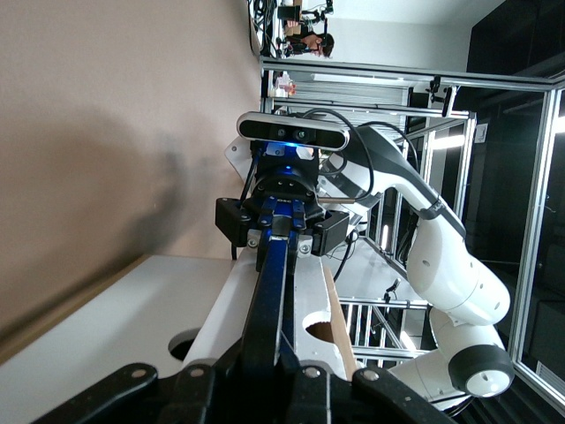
Compute the depth of the point at (x=90, y=296) in camera coordinates.
Options: 27.1 centimeters | 12.7 centimeters
27.1 centimeters
How far back from the lens is the point at (x=72, y=38)?
Options: 14.9 centimeters | 9.1 centimeters | 24.3 centimeters
24.3 centimeters
Which is nearer to the camera, would you say: the point at (x=116, y=42) or the point at (x=64, y=88)?
Options: the point at (x=116, y=42) | the point at (x=64, y=88)
the point at (x=64, y=88)
Along the viewing direction, how far away is the point at (x=81, y=276)?
Options: 118.6 centimeters | 56.7 centimeters | 27.1 centimeters | 13.0 centimeters
27.1 centimeters
Tell me: the point at (x=116, y=316) or the point at (x=244, y=97), which is nearer the camera?
Options: the point at (x=116, y=316) | the point at (x=244, y=97)
the point at (x=116, y=316)
Distance, the point at (x=64, y=88) to the point at (x=116, y=42)?
Options: 34.2 centimeters | 17.3 centimeters | 8.8 centimeters
8.8 centimeters
